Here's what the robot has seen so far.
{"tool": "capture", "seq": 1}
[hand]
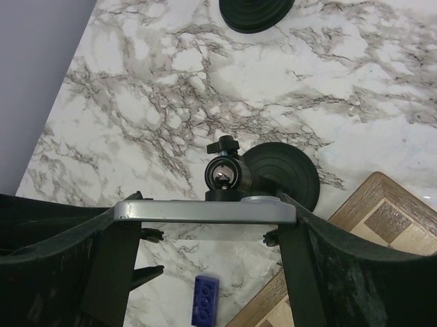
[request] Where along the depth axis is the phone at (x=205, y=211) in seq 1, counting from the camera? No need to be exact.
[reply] The depth is 11 centimeters.
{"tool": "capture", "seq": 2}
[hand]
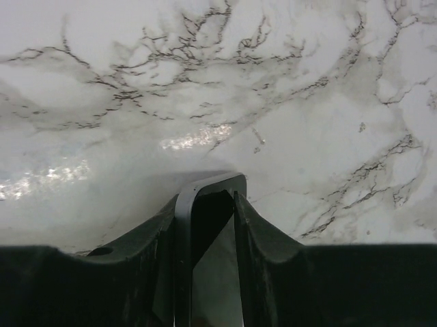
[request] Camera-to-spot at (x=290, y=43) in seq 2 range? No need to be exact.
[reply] Approximately 18 centimeters.
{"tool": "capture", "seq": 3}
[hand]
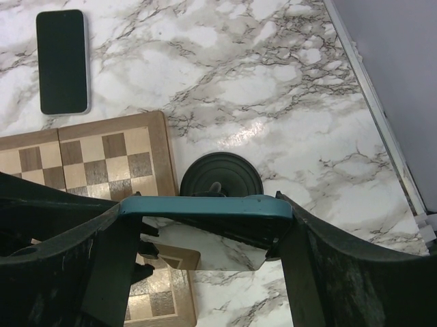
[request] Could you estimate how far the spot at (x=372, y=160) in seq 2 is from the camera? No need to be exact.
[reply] 21 centimeters from the camera.
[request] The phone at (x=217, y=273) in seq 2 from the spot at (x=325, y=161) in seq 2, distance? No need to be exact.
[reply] 11 centimeters
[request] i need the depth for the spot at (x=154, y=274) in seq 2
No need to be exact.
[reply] 9 centimeters or so.
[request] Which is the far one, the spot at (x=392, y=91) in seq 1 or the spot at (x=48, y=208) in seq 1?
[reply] The spot at (x=392, y=91) in seq 1, I'd say.
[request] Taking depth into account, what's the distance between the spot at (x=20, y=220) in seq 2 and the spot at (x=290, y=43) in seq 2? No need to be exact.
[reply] Roughly 19 centimeters in a straight line.
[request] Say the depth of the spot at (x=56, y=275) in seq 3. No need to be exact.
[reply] 7 centimeters.
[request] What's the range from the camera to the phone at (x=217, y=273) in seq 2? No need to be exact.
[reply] Depth: 15 centimeters.
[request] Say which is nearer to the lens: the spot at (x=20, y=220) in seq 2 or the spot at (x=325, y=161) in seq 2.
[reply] Closer: the spot at (x=20, y=220) in seq 2
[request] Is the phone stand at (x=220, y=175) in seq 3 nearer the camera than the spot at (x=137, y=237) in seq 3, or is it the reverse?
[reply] Going with the spot at (x=137, y=237) in seq 3.
